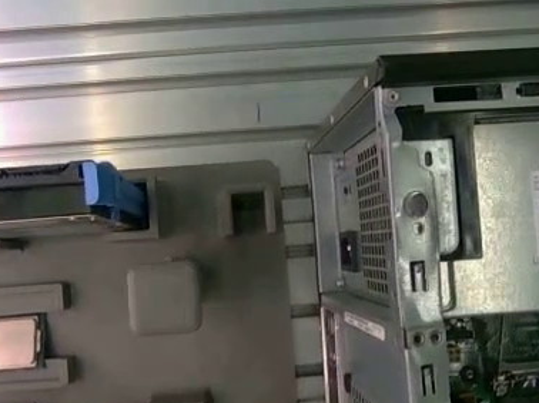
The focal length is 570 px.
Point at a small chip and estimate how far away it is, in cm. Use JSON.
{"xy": [13, 338], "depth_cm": 35.6}
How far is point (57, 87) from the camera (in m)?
0.38
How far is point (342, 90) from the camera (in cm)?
38.5
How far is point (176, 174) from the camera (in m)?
0.37
